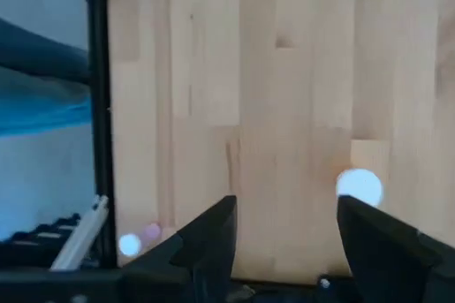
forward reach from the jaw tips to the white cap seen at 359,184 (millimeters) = 162
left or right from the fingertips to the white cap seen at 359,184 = right
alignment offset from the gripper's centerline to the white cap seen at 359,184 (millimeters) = right 85, then down 71
